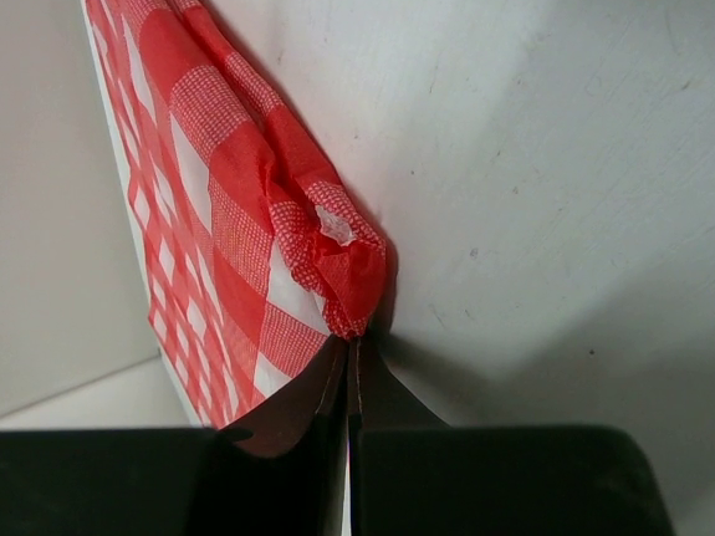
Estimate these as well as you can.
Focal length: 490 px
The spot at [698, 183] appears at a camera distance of 6.2 cm.
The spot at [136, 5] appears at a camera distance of 16.6 cm.
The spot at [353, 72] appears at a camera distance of 11.7 cm.
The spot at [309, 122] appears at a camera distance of 14.3 cm.
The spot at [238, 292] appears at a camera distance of 16.7 cm.
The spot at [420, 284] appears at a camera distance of 12.2 cm.
